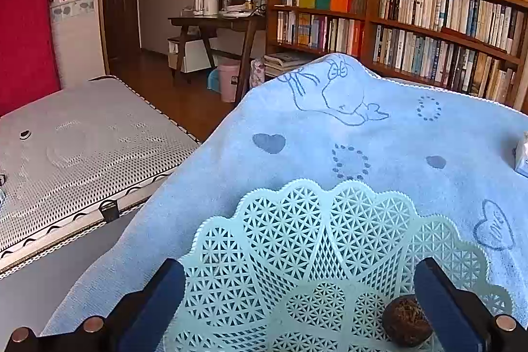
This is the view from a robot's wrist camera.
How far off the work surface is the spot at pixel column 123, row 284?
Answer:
39 mm
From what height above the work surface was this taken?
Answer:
198 mm
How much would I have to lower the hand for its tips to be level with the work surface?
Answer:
90 mm
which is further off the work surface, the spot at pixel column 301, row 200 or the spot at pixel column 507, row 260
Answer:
the spot at pixel column 301, row 200
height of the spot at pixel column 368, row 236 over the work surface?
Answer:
19 mm
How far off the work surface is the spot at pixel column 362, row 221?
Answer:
27 mm
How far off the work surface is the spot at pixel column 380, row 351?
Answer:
0 mm
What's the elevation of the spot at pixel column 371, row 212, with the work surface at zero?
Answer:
34 mm
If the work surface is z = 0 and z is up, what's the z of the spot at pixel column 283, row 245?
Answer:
21 mm
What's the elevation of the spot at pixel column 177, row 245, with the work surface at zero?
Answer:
36 mm
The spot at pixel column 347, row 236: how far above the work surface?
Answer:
17 mm
